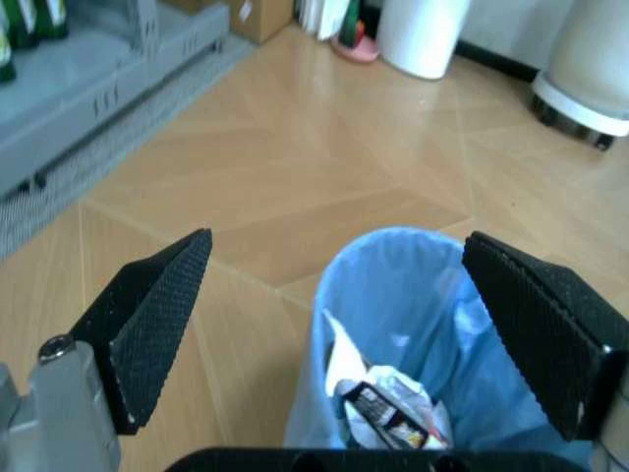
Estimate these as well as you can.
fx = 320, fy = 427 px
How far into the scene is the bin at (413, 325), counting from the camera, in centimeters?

About 34.7cm.

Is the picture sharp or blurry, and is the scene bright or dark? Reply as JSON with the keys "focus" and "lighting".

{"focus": "blurry", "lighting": "bright"}

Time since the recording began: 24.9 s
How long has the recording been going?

The recording has been going for 24.9 seconds.

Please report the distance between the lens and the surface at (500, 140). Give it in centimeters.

About 115.0cm.

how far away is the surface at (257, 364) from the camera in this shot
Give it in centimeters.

About 47.6cm.

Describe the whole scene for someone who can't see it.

A gripper with two dark, textured fingers is held above an open bin with a blue liner and some crumpled rubbish inside. The bin stands on a light wood-patterned floor. In the background there is a grey shelf on the left, and a cardboard box and pale rounded containers stand along the far side.

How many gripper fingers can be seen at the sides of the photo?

Two gripper fingers can be seen.

